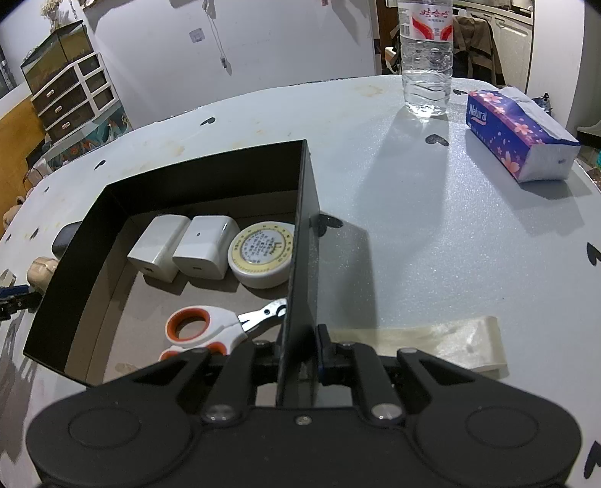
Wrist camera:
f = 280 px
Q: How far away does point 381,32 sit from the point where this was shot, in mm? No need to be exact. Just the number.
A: 872
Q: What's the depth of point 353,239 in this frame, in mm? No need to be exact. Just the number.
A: 211
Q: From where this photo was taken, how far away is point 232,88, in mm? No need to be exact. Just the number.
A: 1032
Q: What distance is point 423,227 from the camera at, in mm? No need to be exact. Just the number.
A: 206
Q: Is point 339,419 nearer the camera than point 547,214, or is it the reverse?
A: point 339,419
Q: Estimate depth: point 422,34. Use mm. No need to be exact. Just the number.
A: 237
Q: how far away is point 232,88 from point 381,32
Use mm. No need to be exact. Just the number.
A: 651
